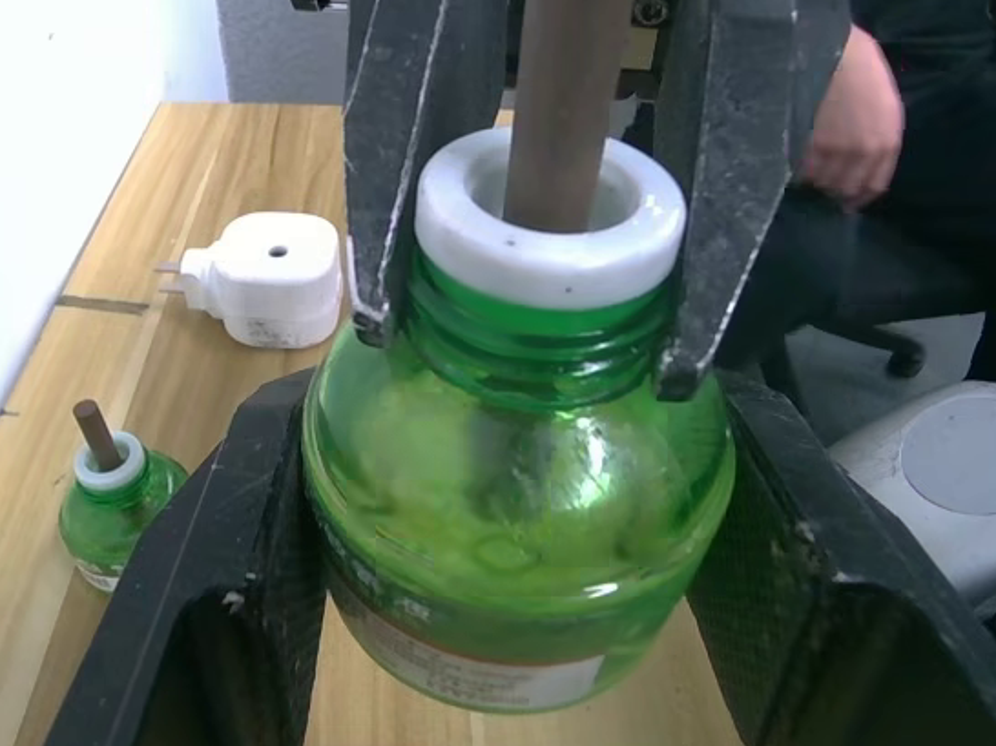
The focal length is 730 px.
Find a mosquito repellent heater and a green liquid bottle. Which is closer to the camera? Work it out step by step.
Mosquito repellent heater: at (269, 276), depth ≈ 31.5 cm
Green liquid bottle: at (517, 517), depth ≈ 6.0 cm
Compare the depths: 6.0 < 31.5
Closer to the camera: green liquid bottle
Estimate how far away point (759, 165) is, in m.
0.06
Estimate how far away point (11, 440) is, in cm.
31.5
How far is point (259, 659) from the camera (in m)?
0.06
